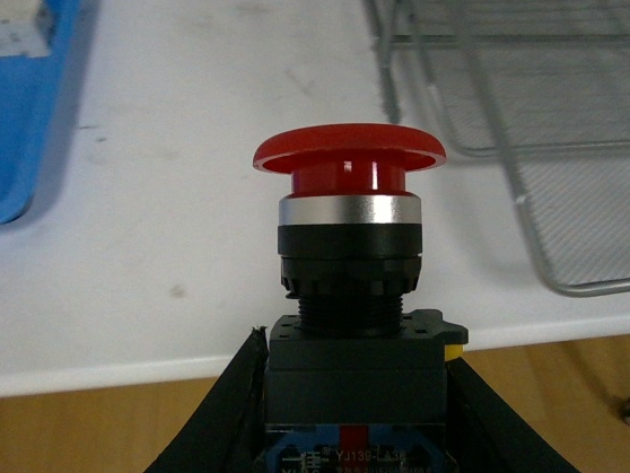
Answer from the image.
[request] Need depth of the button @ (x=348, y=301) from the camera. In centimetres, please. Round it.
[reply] 8
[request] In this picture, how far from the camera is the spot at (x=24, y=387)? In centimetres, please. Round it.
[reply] 26
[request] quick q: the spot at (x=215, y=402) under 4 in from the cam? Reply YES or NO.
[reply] YES
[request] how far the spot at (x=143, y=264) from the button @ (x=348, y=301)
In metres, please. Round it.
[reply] 0.26
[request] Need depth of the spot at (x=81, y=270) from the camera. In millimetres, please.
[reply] 304
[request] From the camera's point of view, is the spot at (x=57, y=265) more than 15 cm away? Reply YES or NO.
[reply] YES
